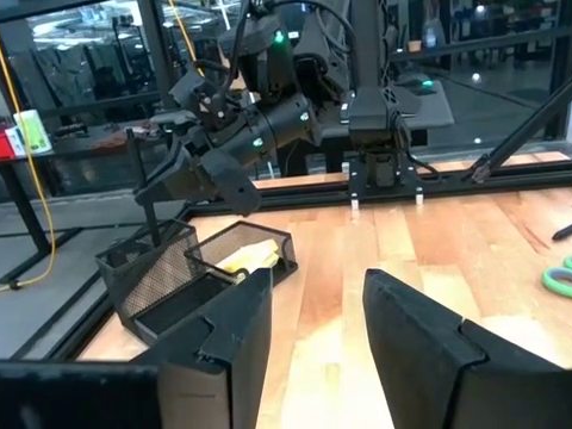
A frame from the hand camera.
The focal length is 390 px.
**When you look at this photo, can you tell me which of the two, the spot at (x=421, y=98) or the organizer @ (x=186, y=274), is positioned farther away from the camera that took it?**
spot at (x=421, y=98)

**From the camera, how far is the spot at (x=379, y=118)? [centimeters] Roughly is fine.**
60

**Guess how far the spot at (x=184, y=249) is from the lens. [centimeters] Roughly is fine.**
46

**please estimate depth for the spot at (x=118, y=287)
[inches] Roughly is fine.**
16

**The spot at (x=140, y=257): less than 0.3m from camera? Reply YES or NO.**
NO

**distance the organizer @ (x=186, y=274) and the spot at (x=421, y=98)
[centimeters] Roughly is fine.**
89

